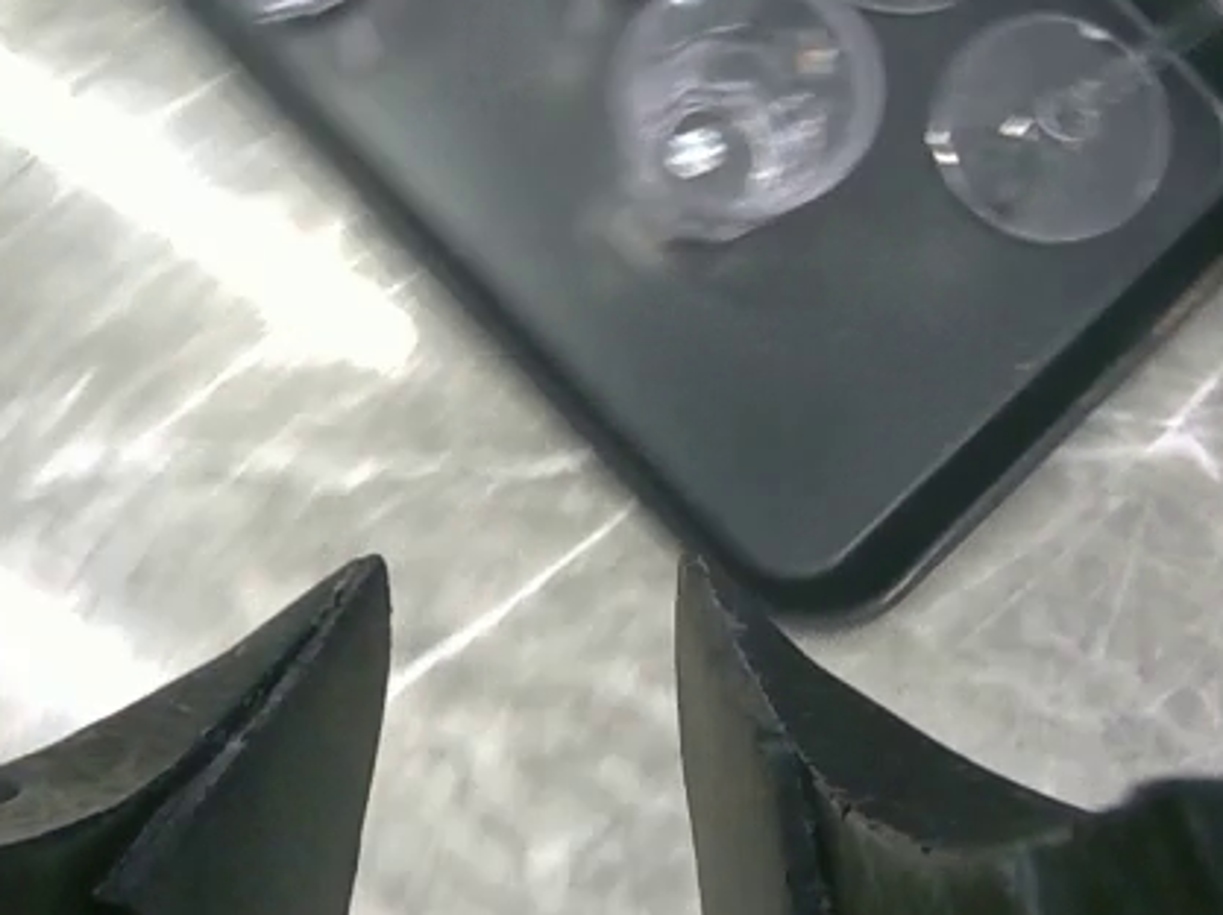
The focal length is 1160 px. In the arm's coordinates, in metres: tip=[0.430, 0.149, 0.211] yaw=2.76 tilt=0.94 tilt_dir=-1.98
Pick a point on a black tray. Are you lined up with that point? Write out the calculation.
Black tray: at (828, 388)
Going straight down, the gripper lands at: (537, 548)
Gap right in the picture ~ 0.088 m
Gap up in the picture ~ 0.048 m
Picture right, in the arm's axes = (cos(yaw), sin(yaw)) = (cos(2.76), sin(2.76)) = (-0.928, 0.372)
Picture up, in the arm's axes = (-sin(yaw), cos(yaw)) = (-0.372, -0.928)
Move = gap right * picture right + gap up * picture up = 0.088 * (-0.928, 0.372) + 0.048 * (-0.372, -0.928) = (-0.100, -0.012) m
New position = tip + move = (0.430, 0.149) + (-0.100, -0.012) = (0.330, 0.137) m
Length of the move = sqrt((-0.100)**2 + (-0.012)**2) = 0.101 m
Lined up (within 0.02 m)? 0.101 >= 0.02, so no
